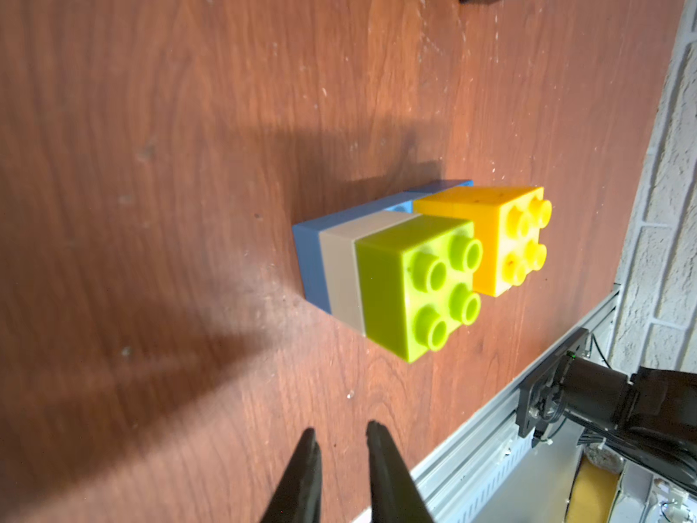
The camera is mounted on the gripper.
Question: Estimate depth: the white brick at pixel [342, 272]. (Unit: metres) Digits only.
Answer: 0.099

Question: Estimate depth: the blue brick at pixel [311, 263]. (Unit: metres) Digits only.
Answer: 0.111

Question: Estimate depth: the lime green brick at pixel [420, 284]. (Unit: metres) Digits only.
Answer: 0.081

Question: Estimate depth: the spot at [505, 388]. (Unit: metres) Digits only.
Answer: 0.284

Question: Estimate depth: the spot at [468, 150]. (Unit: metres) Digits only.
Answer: 0.168

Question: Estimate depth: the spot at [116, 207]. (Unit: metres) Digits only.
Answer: 0.080

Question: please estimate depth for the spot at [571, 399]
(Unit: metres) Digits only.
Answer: 0.343

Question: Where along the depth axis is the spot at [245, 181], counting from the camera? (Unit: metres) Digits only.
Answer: 0.099

